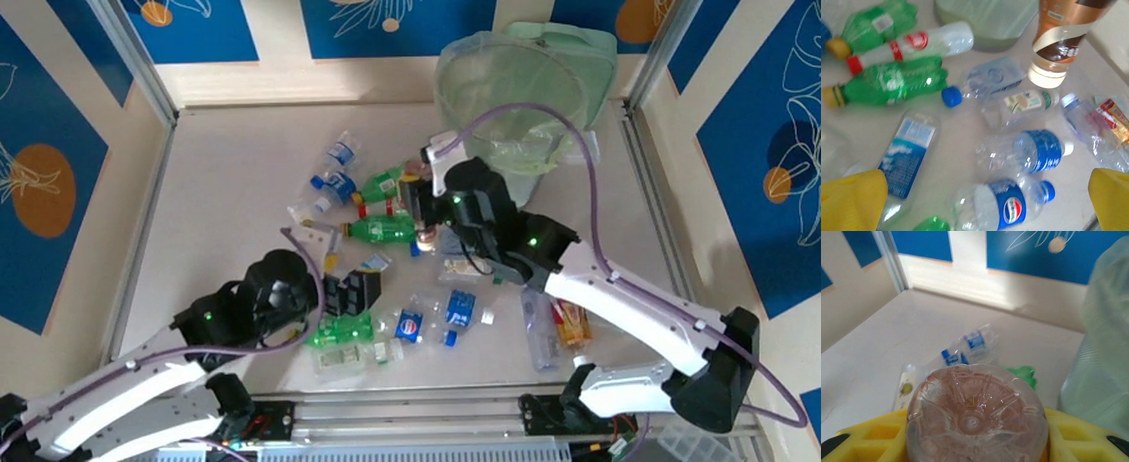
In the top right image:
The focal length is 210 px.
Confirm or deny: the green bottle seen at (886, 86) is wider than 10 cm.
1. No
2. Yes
1

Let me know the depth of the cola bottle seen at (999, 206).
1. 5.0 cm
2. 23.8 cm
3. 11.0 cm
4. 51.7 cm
2

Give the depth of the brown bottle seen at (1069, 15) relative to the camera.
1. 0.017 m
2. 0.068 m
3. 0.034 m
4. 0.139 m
4

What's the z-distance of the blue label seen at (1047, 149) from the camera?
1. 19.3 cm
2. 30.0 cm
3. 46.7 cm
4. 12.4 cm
2

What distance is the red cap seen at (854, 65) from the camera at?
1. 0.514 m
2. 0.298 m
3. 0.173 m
2

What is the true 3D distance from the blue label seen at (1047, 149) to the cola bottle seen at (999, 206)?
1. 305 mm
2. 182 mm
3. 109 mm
3

